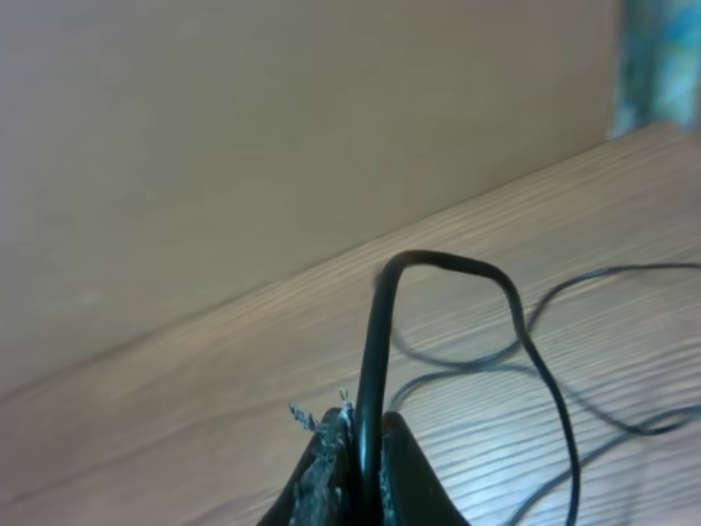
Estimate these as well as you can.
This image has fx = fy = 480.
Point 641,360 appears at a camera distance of 416mm.
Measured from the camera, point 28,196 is 483mm away.
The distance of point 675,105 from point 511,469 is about 438mm.
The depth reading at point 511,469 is 417mm.
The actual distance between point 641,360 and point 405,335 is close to 233mm.
